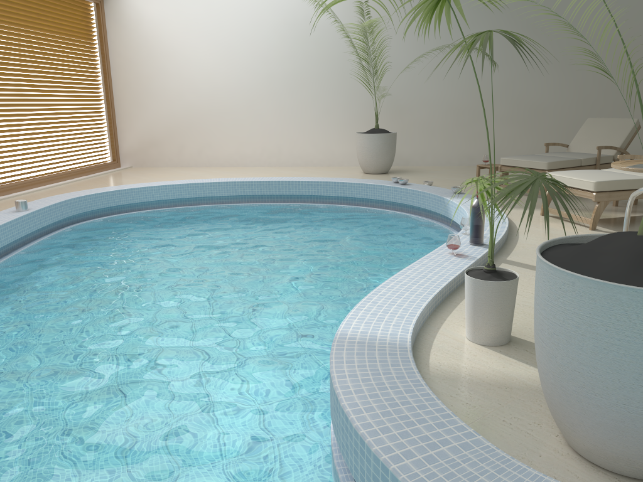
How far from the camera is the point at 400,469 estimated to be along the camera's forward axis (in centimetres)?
163

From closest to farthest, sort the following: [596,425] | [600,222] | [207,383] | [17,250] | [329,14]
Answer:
[596,425] < [207,383] < [600,222] < [17,250] < [329,14]

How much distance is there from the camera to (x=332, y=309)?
12.6 feet

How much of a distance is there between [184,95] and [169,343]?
302 inches

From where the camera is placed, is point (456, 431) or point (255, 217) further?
point (255, 217)

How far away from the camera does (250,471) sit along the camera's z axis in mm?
2160

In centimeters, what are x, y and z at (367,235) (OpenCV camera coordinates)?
(49, -6, 593)

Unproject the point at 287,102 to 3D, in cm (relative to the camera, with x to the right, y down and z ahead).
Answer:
(-61, -246, 989)

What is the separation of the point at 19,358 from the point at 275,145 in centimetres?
739

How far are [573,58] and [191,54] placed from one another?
6.51 metres

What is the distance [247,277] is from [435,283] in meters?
1.81

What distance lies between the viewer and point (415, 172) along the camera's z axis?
8.99 meters

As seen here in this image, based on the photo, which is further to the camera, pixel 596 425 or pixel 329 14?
pixel 329 14

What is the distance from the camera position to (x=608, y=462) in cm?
168

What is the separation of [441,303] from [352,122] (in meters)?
7.09

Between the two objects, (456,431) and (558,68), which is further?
(558,68)

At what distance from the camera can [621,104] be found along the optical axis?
9.23 metres

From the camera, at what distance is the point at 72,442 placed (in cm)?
236

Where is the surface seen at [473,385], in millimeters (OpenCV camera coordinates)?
(618, 587, 2259)

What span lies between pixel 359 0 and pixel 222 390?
322 inches

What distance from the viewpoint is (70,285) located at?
4.45 meters

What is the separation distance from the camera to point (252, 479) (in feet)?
6.93

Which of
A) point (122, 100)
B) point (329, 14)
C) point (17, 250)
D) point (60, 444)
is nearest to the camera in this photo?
point (60, 444)
